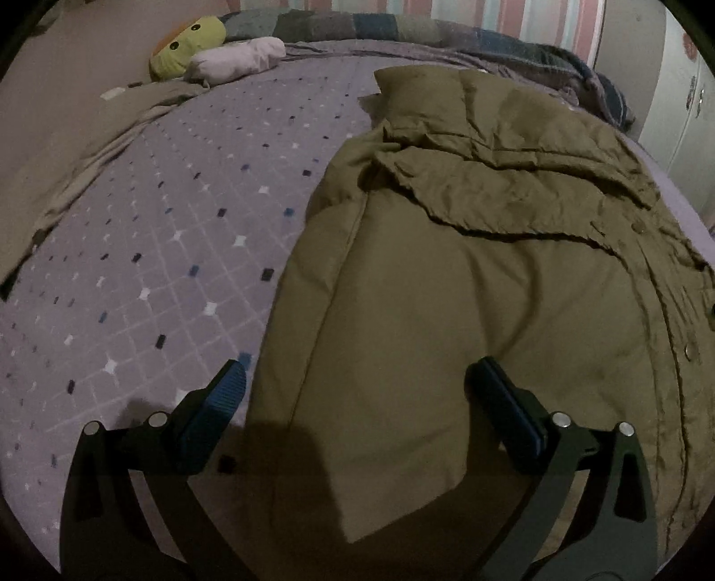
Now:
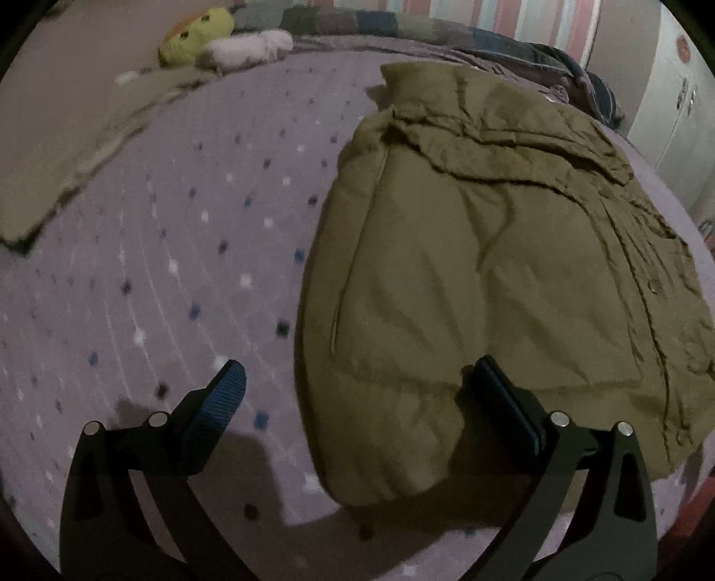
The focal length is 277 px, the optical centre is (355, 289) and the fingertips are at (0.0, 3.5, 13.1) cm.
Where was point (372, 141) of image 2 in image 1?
[346, 185]
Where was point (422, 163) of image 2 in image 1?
[416, 215]
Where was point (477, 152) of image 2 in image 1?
[491, 183]
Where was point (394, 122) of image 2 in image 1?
[380, 152]
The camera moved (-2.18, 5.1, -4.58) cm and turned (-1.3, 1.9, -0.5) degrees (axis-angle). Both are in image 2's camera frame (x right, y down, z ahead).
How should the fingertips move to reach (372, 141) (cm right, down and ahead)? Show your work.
In image 1: (346, 185)
Lens distortion: too large to triangulate
Depth by eye: about 21.4 cm
Right of the camera: about 1.5 cm
Down from the camera: about -12.7 cm
From the fingertips = (right, down, depth) - fingertips = (1.5, -12.7, 21.4) - (0.0, 3.5, 13.1) = (1.5, -16.2, 8.3) cm
Is that point where the fingertips would close? no
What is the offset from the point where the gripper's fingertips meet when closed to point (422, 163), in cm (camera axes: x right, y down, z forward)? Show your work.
In image 1: (416, 215)
Lens distortion: too large to triangulate
Depth by eye: about 19.6 cm
Right of the camera: about 5.3 cm
Down from the camera: about -9.8 cm
From the fingertips = (right, down, depth) - fingertips = (5.3, -9.8, 19.6) - (0.0, 3.5, 13.1) = (5.3, -13.3, 6.5) cm
Is that point where the fingertips would close? no
